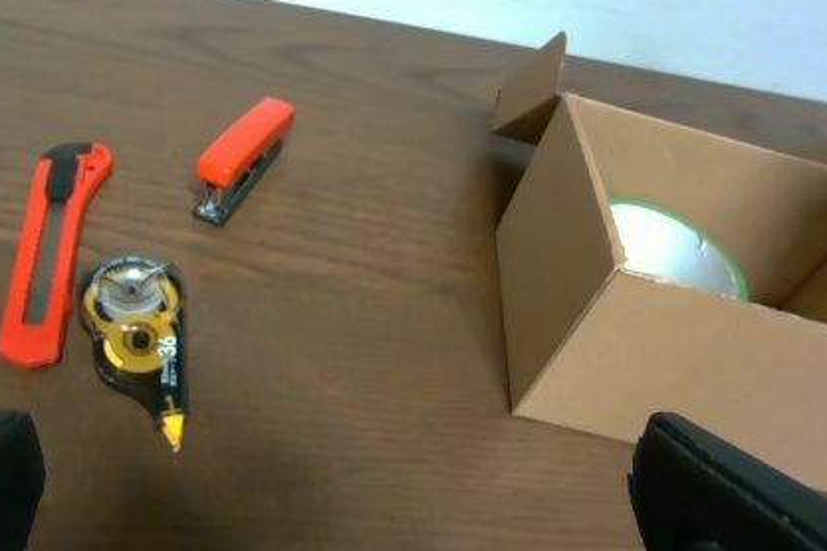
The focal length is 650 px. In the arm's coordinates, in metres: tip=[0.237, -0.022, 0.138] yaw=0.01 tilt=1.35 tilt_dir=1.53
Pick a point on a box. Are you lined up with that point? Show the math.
Box: at (810, 369)
Going straight down, the gripper lands: below the image
Error right in the image ~ 0.203 m
Error up in the image ~ 0.101 m
Image right, in the arm's axes = (cos(yaw), sin(yaw)) = (cos(0.01), sin(0.01)) = (1.000, 0.010)
Image up, in the arm's axes = (-sin(yaw), cos(yaw)) = (-0.010, 1.000)
Move = error right * image right + error up * image up = 0.203 * (1.000, 0.010) + 0.101 * (-0.010, 1.000) = (0.202, 0.103) m
New position = tip + move = (0.237, -0.022) + (0.202, 0.103) = (0.439, 0.081) m
Distance to move = sqrt(0.202**2 + 0.103**2) = 0.227 m
Lined up (within 0.02 m)? 0.227 >= 0.02, so no
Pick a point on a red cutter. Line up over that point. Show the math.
Red cutter: at (74, 169)
Going straight down, the gripper lands: below the image
Error right in the image ~ -0.110 m
Error up in the image ~ 0.229 m
Image right, in the arm's axes = (cos(yaw), sin(yaw)) = (cos(0.01), sin(0.01)) = (1.000, 0.010)
Image up, in the arm's axes = (-sin(yaw), cos(yaw)) = (-0.010, 1.000)
Move = error right * image right + error up * image up = -0.110 * (1.000, 0.010) + 0.229 * (-0.010, 1.000) = (-0.112, 0.228) m
New position = tip + move = (0.237, -0.022) + (-0.112, 0.228) = (0.125, 0.206) m
Distance to move = sqrt((-0.112)**2 + 0.228**2) = 0.254 m
Already lined up (within 0.02 m)? 0.254 >= 0.02, so no
